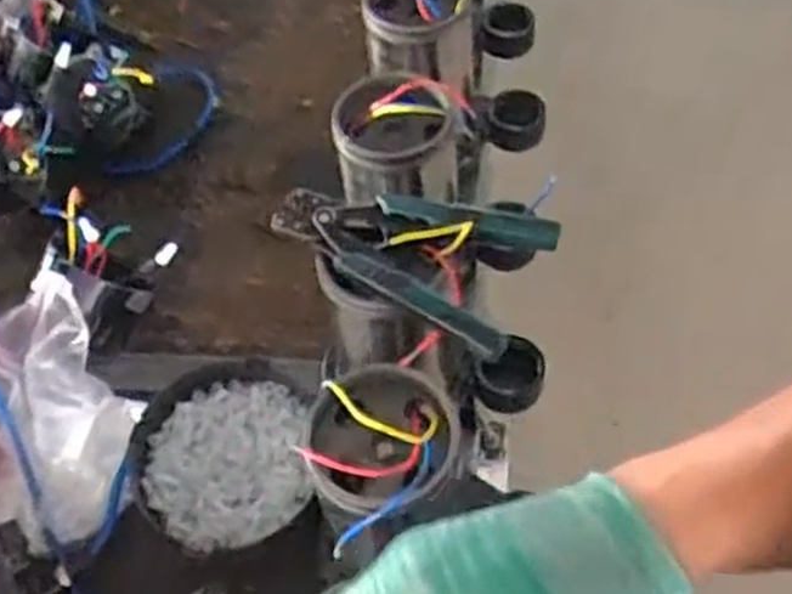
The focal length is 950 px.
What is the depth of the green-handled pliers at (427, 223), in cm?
61.5
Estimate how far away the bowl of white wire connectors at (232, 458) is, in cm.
72.3
